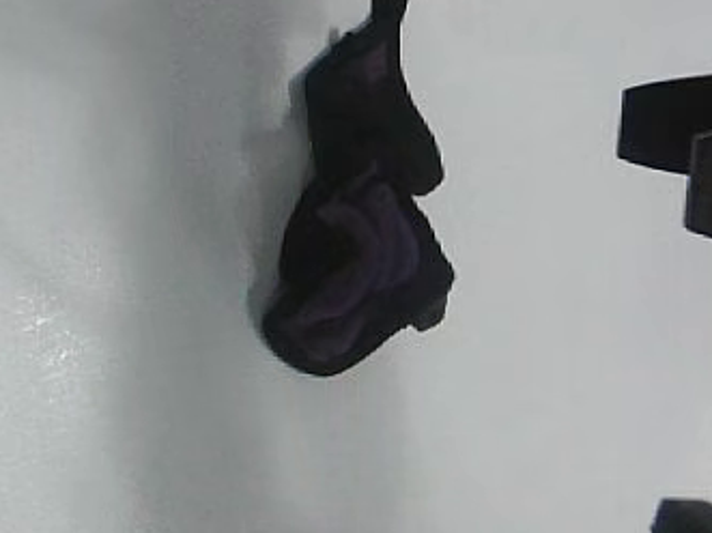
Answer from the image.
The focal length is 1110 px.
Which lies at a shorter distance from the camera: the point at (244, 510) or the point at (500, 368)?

the point at (244, 510)

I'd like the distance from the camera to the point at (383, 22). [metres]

0.402 m

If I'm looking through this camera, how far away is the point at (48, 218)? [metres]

0.314 m

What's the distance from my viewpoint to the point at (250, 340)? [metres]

0.376 m

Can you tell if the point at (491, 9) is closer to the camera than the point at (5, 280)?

no

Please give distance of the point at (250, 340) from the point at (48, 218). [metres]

0.090 m

